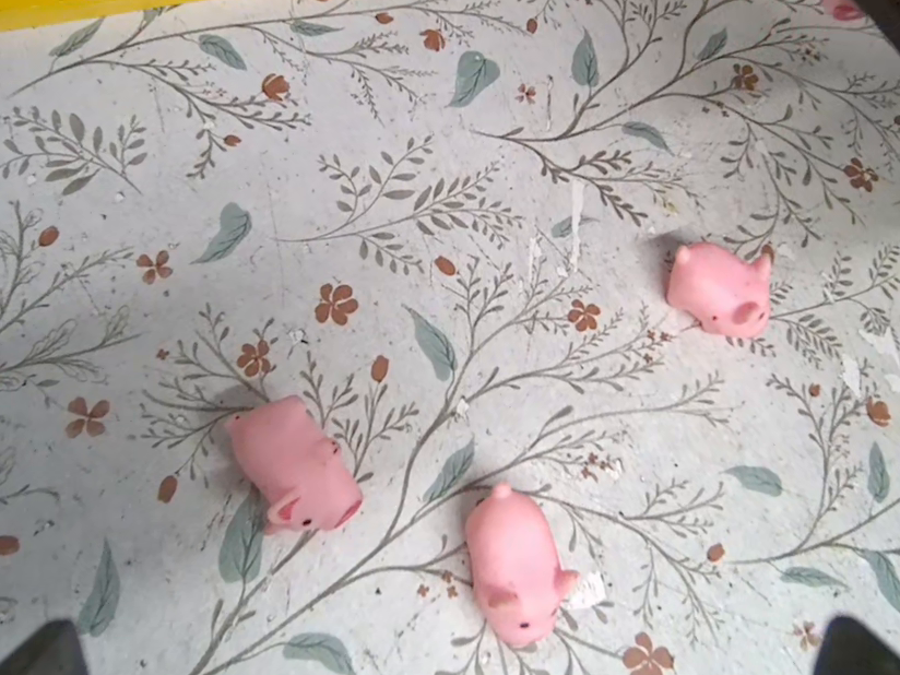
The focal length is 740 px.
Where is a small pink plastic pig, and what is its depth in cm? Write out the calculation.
Location: (291, 462)
Opposite edges: (254, 485), (341, 448)
Size in pixels = √((341 − 254)² + (485 − 448)²) = 95 px
Physical size ≈ 2.9 cm
Distance = focal length × physical size / size in pixels = 740 × 2.9 / 95 = 22.6 cm
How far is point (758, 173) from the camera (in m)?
0.364
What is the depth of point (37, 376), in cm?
25.2
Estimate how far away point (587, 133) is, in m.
0.347
